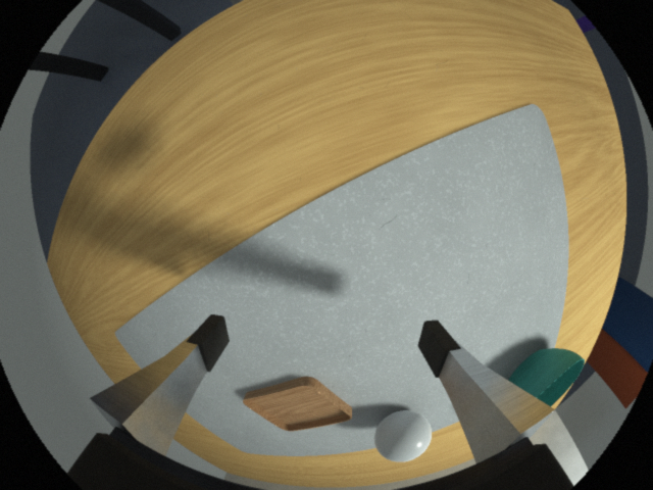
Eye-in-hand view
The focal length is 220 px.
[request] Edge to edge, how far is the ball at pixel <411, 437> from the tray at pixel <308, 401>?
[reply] about 3 centimeters
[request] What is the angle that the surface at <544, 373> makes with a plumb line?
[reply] about 15°
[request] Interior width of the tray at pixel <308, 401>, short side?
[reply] about 8 centimeters
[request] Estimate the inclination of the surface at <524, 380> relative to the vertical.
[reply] about 26°
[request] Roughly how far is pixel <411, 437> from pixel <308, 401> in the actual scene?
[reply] about 12 centimeters
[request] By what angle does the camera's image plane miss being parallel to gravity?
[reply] about 73°
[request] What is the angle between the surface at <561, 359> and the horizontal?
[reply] about 76°
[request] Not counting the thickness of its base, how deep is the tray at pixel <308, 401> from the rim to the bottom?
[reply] about 1 centimeter
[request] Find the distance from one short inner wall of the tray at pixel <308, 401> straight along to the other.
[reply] about 10 centimeters
